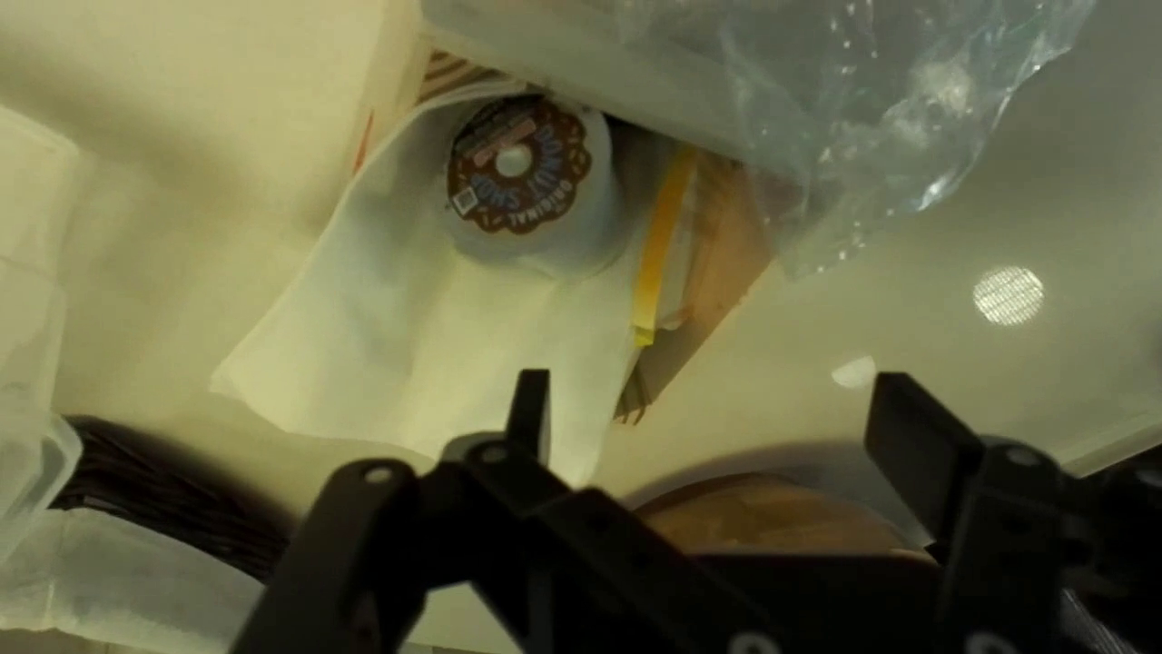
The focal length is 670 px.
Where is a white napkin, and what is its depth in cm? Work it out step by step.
Location: (388, 348)
Edges: (326, 231), (631, 337)
Size in the image = √((631 − 326)² + (337 − 231)²) = 323 px
Actual size ≈ 9.1 cm
Depth = focal length × actual size / size in the image = 670 × 9.1 / 323 = 18.9 cm
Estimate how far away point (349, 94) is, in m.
0.21
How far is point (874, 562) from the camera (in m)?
0.09
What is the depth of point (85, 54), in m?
0.19
